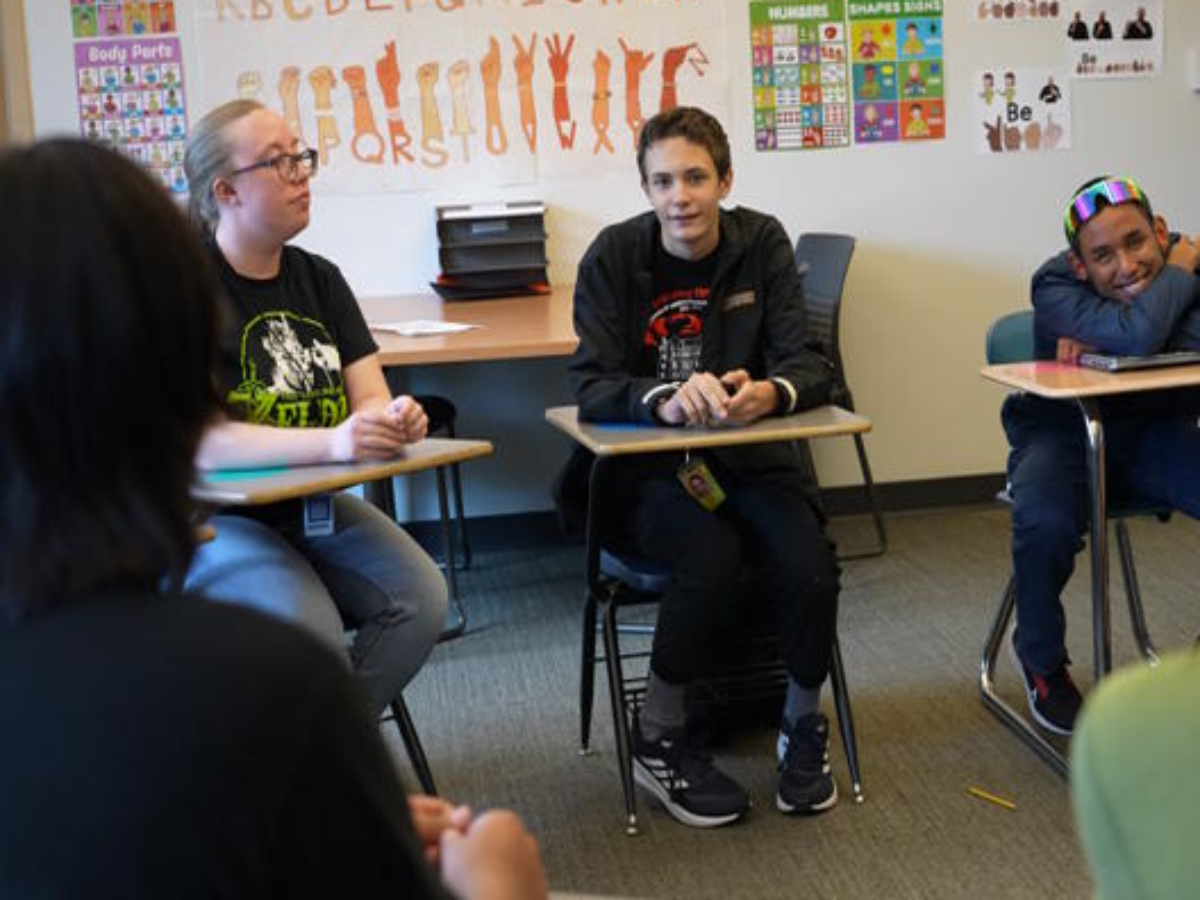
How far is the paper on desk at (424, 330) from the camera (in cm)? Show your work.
Edges: (373, 331), (479, 326)
True size ≈ 27.6 cm
Apparent size = sqrt((479 - 373)^2 + (331 - 326)^2) = 106 px
Focal length ≈ 1760 px
Distance from the camera = focal length * true size / apparent size = 1760 * 27.6 / 106 = 458.3 cm
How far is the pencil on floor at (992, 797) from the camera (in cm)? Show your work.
Edges: (967, 788), (1017, 809)
True size ≈ 9.9 cm
Apparent size = sqrt((1017 - 967)^2 + (809 - 788)^2) = 54 px
Distance from the camera = focal length * true size / apparent size = 1760 * 9.9 / 54 = 322.7 cm
